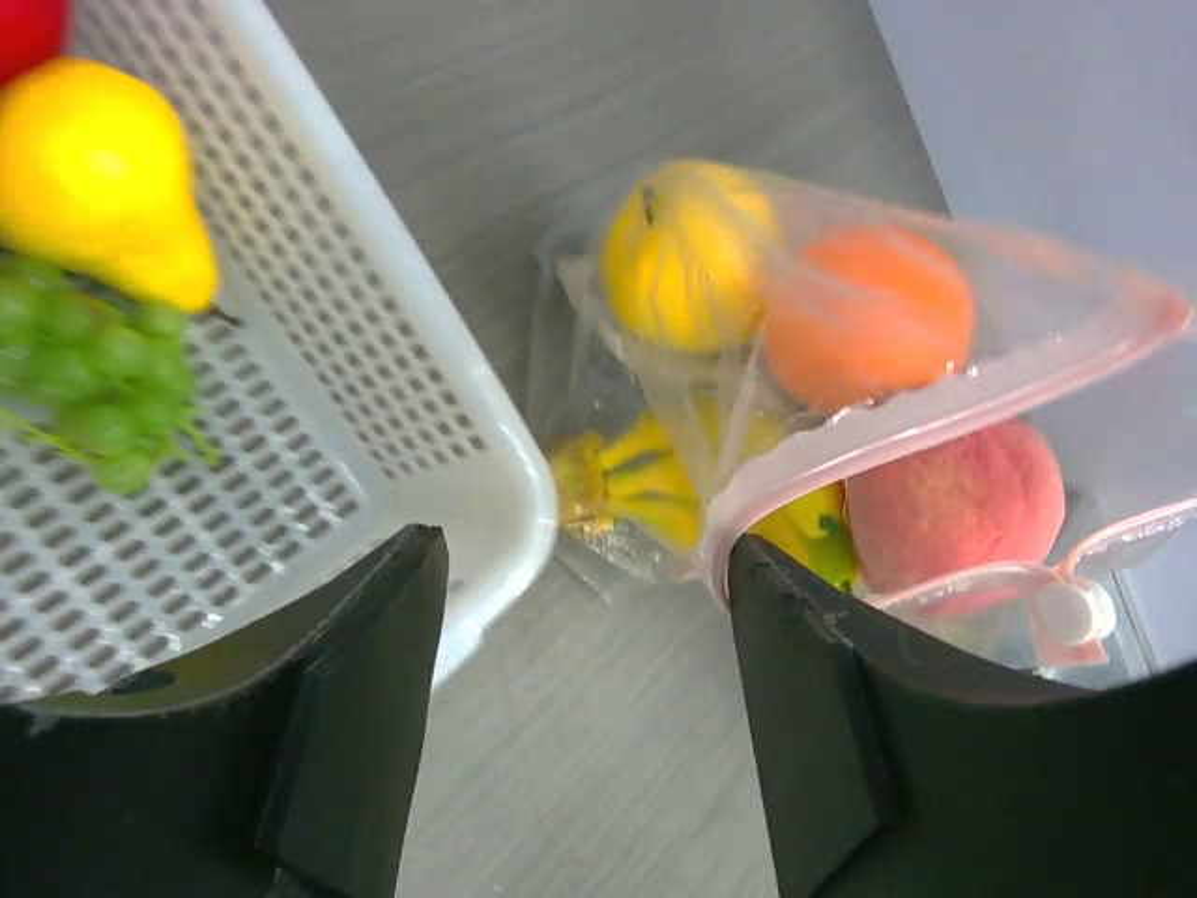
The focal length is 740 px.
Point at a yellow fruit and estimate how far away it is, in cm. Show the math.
Position in the image: (98, 182)
Edges: (108, 68), (108, 283)
Apparent size = 283 - 68 = 215 px
Actual size ≈ 7.2 cm
Depth = focal length * actual size / apparent size = 740 * 7.2 / 215 = 24.8 cm
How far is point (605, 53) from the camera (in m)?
0.450
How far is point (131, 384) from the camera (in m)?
0.267
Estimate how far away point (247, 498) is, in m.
0.319
